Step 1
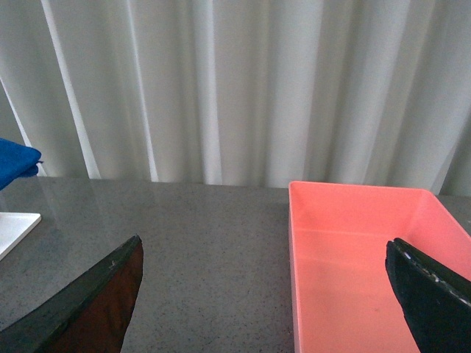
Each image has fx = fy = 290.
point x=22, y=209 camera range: 0.638 meters
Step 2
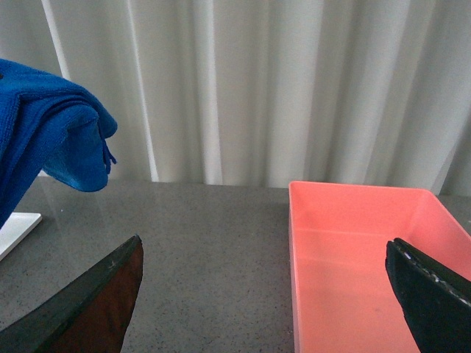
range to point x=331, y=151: 0.692 meters
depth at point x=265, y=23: 0.567 meters
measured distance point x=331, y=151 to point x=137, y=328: 0.538 meters
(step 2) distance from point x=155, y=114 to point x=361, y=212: 0.480 meters
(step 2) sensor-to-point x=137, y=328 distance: 0.396 meters
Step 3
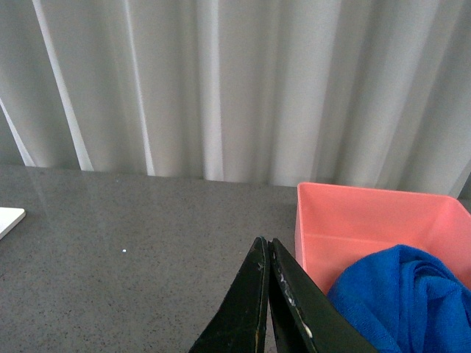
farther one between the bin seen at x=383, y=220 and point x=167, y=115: point x=167, y=115
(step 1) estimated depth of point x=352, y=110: 0.613 meters
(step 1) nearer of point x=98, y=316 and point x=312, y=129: point x=98, y=316
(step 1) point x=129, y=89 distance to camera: 0.677 meters
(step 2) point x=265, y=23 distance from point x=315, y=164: 0.329 meters
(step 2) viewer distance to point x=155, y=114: 0.661 meters
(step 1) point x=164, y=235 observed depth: 0.567 meters
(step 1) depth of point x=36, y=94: 0.680 meters
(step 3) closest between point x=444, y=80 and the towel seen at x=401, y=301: the towel seen at x=401, y=301
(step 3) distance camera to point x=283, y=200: 0.633 meters
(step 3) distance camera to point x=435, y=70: 0.522 meters
